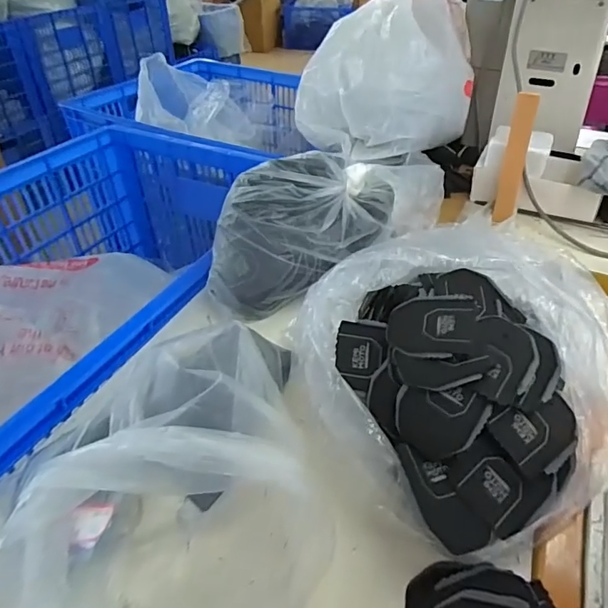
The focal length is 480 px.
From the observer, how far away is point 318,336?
43.8 cm

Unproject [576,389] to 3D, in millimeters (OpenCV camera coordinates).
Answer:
(226, 69, 389)

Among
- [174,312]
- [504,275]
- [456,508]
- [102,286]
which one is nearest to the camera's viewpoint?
[456,508]

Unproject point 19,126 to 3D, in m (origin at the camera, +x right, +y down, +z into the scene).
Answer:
(-1.123, -0.719, 1.924)

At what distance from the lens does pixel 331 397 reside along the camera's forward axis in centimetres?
39.9

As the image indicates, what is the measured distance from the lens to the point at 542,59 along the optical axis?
2.247 feet

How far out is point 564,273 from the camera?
477mm

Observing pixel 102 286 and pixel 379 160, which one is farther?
pixel 102 286

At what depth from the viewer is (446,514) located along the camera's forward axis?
36.3 centimetres

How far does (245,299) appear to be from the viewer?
1.845ft

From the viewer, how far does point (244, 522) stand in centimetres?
40.6

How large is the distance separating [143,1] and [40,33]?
642mm

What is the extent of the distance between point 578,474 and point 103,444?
35.5 centimetres

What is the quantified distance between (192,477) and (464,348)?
0.249 metres

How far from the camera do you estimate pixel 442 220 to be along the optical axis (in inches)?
27.64

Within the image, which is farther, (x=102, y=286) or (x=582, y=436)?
(x=102, y=286)

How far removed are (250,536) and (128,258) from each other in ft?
2.023

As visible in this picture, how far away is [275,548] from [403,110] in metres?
0.576

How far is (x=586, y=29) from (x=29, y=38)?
2.002m

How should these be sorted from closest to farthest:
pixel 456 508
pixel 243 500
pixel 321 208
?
pixel 456 508 < pixel 243 500 < pixel 321 208

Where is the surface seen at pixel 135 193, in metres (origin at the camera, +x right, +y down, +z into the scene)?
(-0.355, -0.242, 1.032)

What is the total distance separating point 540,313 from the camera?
0.455 metres

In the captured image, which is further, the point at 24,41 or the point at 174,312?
the point at 24,41
